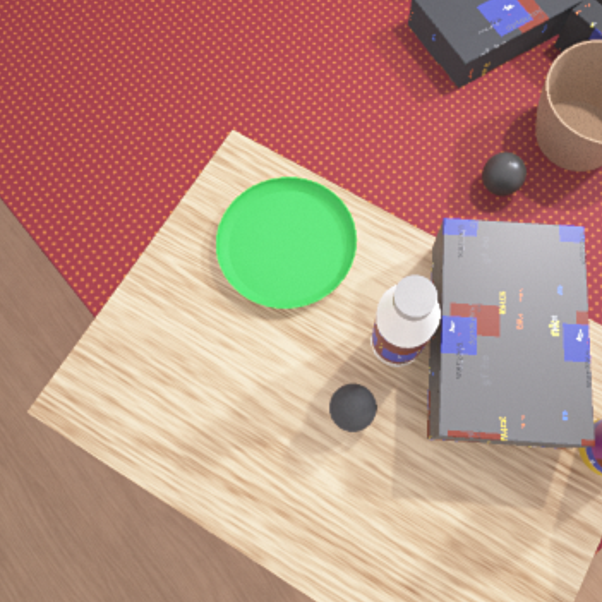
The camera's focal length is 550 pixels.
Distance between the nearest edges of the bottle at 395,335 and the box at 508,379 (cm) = 0.7
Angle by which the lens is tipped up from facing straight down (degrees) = 17
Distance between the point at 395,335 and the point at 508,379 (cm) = 10.7
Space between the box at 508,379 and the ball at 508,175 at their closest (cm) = 5.3
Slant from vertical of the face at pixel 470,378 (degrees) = 90
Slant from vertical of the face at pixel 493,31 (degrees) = 90
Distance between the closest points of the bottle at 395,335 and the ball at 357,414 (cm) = 3.2
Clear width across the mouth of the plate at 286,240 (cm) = 13.6
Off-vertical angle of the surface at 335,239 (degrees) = 90
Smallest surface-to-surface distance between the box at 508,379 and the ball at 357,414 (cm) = 4.8
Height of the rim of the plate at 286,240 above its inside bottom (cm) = 1.1
